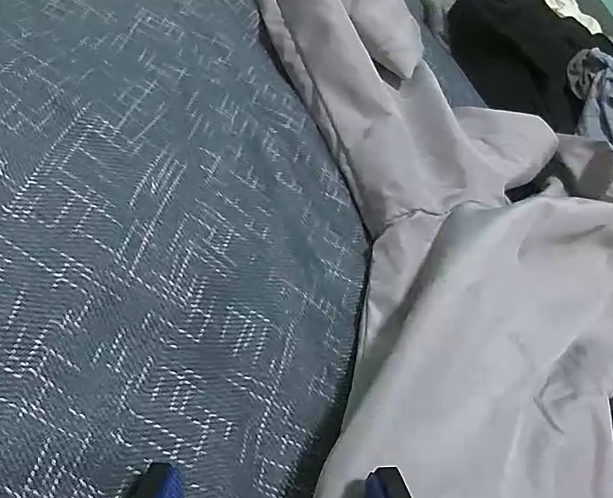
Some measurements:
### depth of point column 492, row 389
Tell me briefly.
About 18.3 cm.

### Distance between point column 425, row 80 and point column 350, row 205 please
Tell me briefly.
~15.0 cm

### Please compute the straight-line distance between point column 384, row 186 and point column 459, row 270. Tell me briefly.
5.6 cm or so.

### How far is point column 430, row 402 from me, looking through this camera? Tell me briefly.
The depth is 16.4 cm.

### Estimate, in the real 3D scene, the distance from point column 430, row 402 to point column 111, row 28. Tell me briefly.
Straight line: 19.1 cm.

